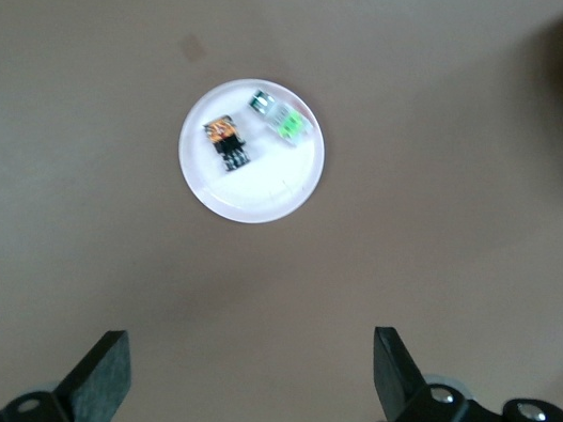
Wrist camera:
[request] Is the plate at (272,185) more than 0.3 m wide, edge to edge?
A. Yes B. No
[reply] B.
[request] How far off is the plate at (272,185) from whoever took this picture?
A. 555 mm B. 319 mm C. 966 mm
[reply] A.
